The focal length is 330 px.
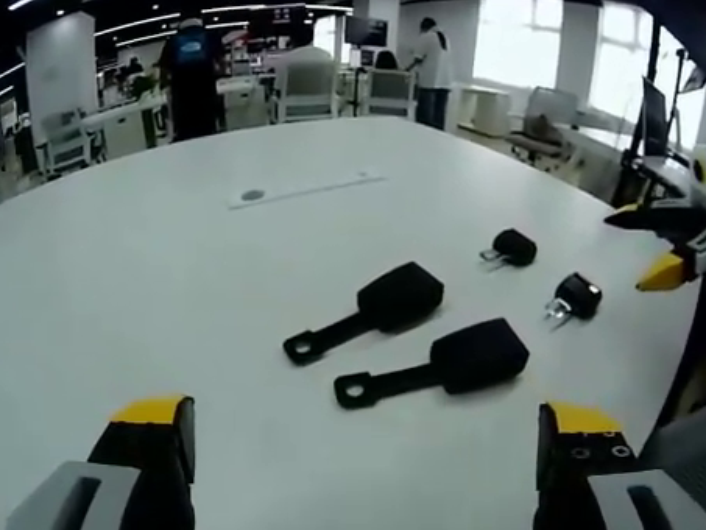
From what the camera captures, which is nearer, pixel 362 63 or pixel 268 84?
pixel 268 84

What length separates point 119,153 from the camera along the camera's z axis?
97.60 inches

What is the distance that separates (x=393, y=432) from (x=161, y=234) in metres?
0.423

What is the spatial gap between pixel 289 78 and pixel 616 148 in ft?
8.015

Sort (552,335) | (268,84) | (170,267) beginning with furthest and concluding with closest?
(268,84) → (170,267) → (552,335)

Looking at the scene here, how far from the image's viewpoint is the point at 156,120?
2.575 metres

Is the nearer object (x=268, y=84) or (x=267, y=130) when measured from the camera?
(x=267, y=130)

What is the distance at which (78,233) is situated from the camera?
0.441 m

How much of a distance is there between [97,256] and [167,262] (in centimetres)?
14.1

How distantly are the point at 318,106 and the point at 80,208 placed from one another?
7.829 ft

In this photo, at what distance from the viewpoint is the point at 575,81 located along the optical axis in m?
3.274

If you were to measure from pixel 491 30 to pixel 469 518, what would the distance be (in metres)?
6.190

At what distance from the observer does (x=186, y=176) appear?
64.0 centimetres

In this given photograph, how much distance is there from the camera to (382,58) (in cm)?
319.4

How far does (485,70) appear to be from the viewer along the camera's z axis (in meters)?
4.617

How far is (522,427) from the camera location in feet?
0.700

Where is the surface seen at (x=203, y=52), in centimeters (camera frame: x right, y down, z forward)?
(-131.1, -181.1, 219.8)

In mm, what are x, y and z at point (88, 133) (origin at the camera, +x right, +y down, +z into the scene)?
(-2519, -1197, 2181)

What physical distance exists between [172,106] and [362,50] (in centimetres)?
248.1

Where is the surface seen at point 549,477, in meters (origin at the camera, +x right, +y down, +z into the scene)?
(0.051, 0.057, 0.063)

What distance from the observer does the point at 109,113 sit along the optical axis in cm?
225.9

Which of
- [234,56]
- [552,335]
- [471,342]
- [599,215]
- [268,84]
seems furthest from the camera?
[234,56]

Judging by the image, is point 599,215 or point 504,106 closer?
point 599,215
